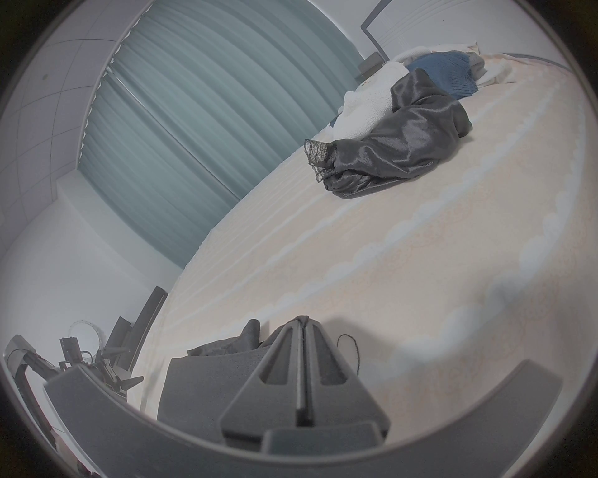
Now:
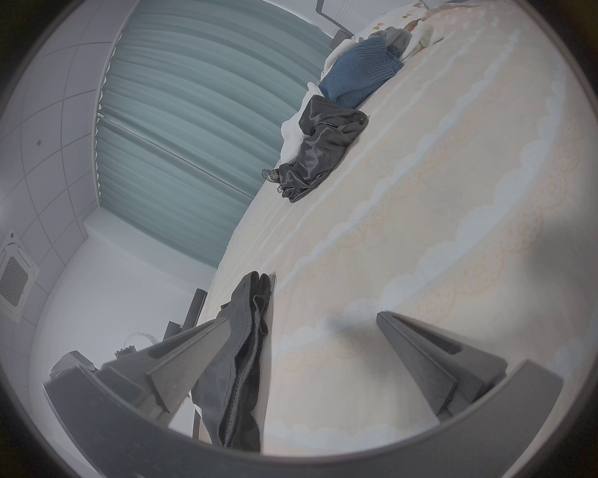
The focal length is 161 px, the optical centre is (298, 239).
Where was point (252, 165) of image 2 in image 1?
[249, 165]
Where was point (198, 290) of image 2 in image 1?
[157, 289]
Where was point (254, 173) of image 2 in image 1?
[249, 175]
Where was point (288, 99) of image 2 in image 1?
[305, 107]
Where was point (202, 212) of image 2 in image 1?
[181, 203]
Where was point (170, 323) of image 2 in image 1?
[120, 319]
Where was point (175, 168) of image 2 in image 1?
[165, 147]
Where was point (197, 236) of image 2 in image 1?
[169, 228]
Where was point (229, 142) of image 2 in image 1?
[231, 135]
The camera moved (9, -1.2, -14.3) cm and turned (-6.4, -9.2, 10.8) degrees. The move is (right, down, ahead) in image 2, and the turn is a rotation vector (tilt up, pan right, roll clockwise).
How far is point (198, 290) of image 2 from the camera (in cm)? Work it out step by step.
Same point in image 1: (157, 289)
Lens distortion: too large to triangulate
Estimated depth ≈ 226.9 cm
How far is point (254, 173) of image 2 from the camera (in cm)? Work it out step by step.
Same point in image 1: (249, 175)
Lens distortion: small
With the camera's turn undone = (249, 175) rotated by (6.4, 9.2, -10.8) degrees = (262, 165)
Disparity in x = 262 - 254 = 8 px, too small to triangulate
Estimated depth ≈ 157.5 cm
